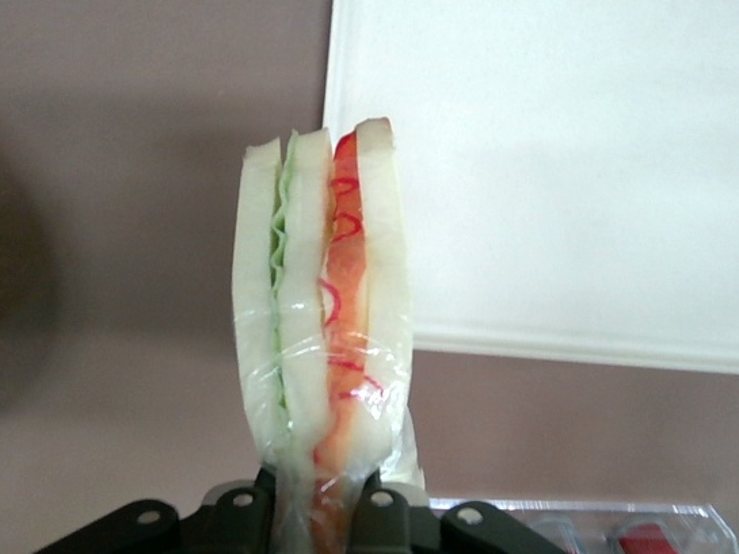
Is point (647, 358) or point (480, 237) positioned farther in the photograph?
point (647, 358)

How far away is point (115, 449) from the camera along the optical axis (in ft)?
1.32

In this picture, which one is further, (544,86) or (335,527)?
(544,86)

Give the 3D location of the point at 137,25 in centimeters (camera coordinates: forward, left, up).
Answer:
(28.6, 12.6, 13.7)

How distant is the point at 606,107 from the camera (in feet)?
1.03

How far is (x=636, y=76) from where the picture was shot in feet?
1.01

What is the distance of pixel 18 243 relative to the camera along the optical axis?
331 millimetres

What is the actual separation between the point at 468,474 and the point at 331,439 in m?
0.33

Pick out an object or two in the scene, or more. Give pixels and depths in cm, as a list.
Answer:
- sandwich [324, 298]: 14.5 cm
- cream tray [567, 161]: 32.6 cm

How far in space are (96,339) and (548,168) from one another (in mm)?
322

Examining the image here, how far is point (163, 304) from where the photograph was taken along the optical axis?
0.35 m

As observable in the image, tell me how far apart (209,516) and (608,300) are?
12.91 inches

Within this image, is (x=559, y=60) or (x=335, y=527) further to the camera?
(x=559, y=60)

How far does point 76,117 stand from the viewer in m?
0.30

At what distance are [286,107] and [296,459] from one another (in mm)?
229

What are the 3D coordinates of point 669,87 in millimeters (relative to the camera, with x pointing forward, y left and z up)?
(311, -176, 111)

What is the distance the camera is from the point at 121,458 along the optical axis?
405 millimetres

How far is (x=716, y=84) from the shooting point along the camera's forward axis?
12.24 inches
